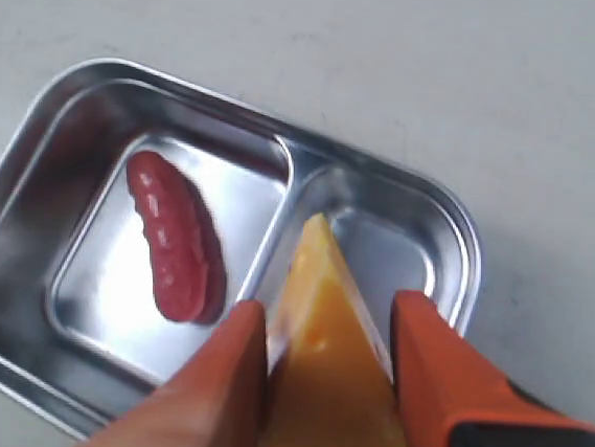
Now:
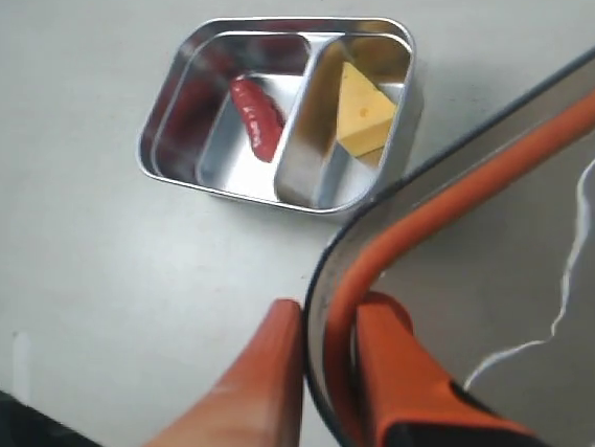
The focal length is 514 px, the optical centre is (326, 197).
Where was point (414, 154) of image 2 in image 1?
hidden
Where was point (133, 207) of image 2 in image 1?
out of view
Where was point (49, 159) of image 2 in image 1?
out of view
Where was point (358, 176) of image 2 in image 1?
hidden
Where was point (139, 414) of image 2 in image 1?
out of view
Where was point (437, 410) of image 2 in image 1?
on the gripper
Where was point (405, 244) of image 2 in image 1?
out of view
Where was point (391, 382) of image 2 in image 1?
on the gripper
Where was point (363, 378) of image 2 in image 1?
on the gripper
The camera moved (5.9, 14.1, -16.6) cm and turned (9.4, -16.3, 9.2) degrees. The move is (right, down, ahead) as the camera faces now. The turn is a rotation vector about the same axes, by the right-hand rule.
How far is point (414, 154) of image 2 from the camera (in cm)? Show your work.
Same point in image 1: hidden, so can't triangulate
Depth ≈ 38.1 cm
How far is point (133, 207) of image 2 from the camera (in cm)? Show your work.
Same point in image 1: out of view, so can't triangulate
Depth ≈ 49.3 cm
